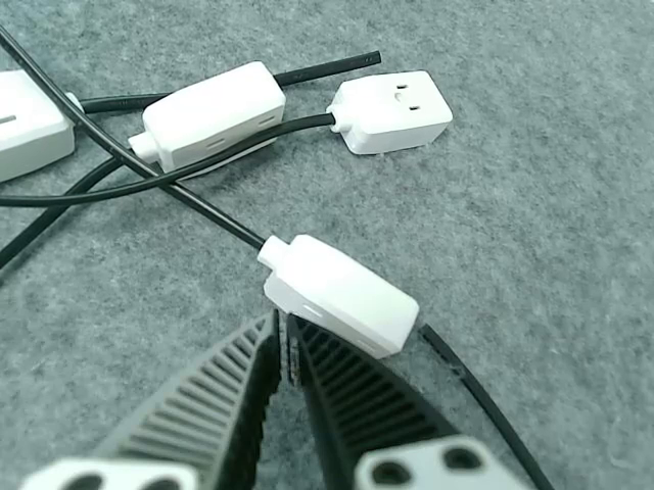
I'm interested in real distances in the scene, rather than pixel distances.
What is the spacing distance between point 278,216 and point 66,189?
77 mm

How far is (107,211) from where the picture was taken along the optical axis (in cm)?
16.8

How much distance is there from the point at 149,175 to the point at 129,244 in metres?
0.027

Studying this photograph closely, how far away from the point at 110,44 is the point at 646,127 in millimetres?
304

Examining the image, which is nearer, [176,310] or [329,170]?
[176,310]

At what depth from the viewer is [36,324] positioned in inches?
5.85

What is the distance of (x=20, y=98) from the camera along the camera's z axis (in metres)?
0.154

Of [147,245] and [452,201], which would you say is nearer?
[147,245]

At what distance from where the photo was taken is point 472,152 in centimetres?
23.4

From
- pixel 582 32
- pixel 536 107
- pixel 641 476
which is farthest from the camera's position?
pixel 582 32

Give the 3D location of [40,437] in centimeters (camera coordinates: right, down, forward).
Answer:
(-8.5, 5.7, 13.8)

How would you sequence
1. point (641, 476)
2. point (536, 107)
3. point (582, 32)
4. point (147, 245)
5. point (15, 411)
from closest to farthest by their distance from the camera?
1. point (15, 411)
2. point (147, 245)
3. point (641, 476)
4. point (536, 107)
5. point (582, 32)

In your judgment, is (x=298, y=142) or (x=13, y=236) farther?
(x=298, y=142)

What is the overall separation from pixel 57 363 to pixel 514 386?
172mm

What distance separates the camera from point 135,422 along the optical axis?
88 millimetres

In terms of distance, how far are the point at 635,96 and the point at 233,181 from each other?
269 millimetres

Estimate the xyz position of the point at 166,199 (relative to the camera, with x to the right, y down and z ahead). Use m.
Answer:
(-0.061, -0.018, 0.176)

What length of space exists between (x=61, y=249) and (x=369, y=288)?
4.18 inches

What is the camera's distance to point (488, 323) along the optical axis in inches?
7.93

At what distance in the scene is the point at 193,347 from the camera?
16.0cm

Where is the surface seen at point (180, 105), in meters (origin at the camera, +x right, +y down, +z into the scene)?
(-0.051, -0.050, 0.162)

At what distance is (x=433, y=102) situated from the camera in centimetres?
20.9

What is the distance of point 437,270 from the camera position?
0.665 feet
